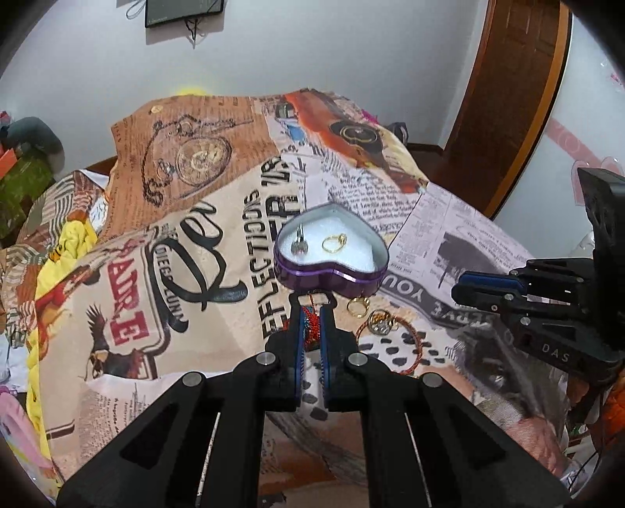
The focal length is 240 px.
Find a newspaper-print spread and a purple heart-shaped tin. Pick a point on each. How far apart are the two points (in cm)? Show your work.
Newspaper-print spread: at (196, 272), depth ~ 23.0 cm
Purple heart-shaped tin: at (332, 272), depth ~ 19.6 cm
Gap across the image ~ 13.8 cm
Depth gap = 23.0 - 19.6 = 3.4 cm
Distance = sqrt(gap across the image**2 + depth gap**2) = sqrt(13.8**2 + 3.4**2) = 14.2 cm
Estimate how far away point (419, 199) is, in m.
0.33
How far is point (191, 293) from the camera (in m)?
0.21
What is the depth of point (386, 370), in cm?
7.3
